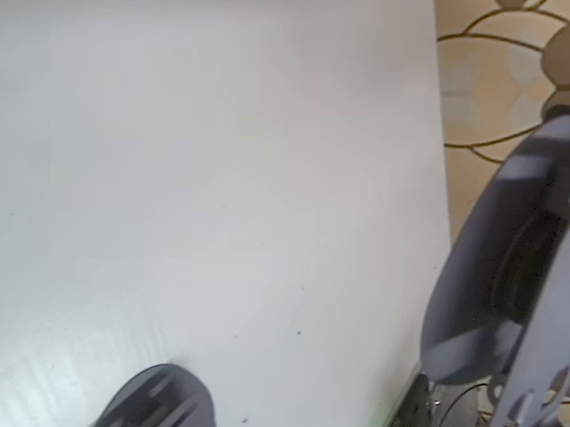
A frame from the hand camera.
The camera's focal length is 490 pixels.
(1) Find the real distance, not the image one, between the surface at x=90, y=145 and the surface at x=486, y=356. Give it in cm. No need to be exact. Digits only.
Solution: 18
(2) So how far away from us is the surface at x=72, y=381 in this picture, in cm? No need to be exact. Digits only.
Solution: 23
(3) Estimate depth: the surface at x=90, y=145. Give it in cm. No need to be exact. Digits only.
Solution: 23
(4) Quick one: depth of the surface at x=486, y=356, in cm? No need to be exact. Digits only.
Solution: 17
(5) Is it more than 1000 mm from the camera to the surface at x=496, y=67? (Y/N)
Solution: N
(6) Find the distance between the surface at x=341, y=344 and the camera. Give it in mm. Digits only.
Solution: 420
